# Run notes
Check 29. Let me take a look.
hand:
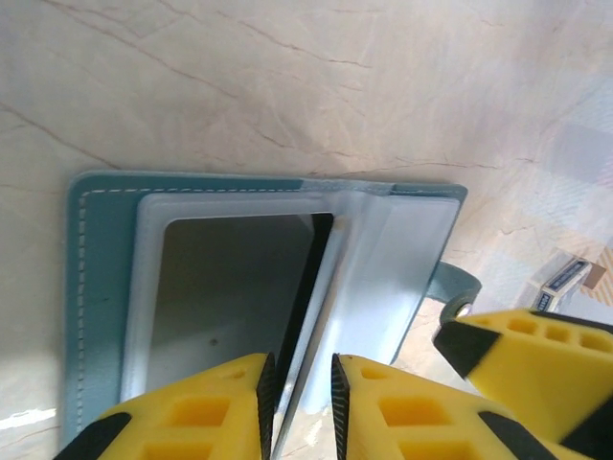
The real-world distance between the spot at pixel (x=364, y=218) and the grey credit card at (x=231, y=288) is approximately 5 centimetres.
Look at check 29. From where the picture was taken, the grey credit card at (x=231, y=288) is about 11 centimetres away.
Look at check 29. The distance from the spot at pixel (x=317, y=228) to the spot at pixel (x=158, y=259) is 5 centimetres.
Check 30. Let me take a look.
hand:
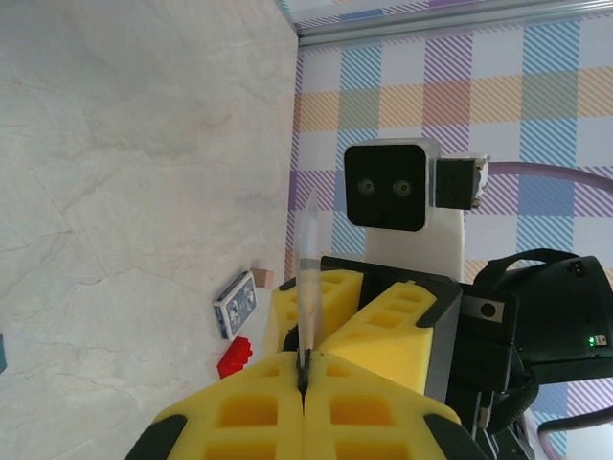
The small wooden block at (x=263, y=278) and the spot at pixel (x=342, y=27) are 56 centimetres apart.
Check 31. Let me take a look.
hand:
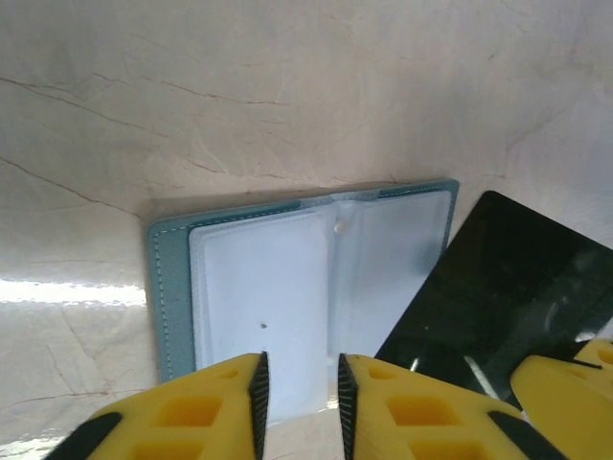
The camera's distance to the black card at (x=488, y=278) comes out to 13 centimetres.
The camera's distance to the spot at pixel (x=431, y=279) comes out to 14 centimetres.
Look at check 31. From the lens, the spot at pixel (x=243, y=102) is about 13 centimetres away.
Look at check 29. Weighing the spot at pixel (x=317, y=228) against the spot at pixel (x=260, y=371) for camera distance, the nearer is the spot at pixel (x=260, y=371).
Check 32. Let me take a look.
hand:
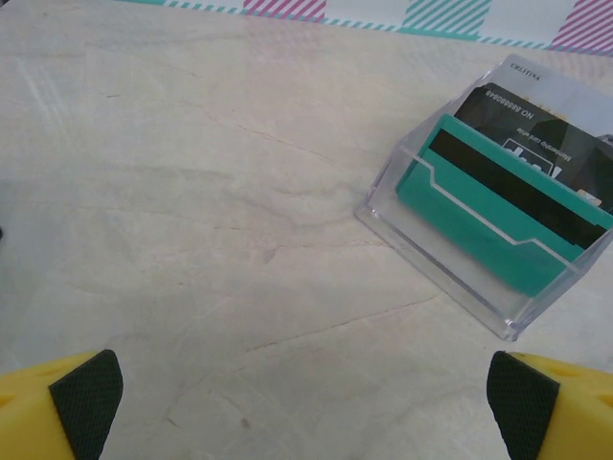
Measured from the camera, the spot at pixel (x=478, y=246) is 20 centimetres away.
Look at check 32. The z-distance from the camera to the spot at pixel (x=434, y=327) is 18 centimetres.
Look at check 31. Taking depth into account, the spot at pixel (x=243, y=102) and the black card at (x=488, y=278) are 10 centimetres apart.
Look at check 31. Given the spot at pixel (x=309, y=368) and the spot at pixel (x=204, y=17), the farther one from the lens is the spot at pixel (x=309, y=368).
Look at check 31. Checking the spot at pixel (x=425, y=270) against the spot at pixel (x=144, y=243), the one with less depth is the spot at pixel (x=144, y=243).
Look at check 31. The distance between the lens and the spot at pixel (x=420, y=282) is 21 centimetres.
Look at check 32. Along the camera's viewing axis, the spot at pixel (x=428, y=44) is 37 centimetres out.
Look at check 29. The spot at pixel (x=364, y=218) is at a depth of 13 centimetres.
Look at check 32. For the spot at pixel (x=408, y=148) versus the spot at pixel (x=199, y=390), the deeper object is the spot at pixel (x=408, y=148).
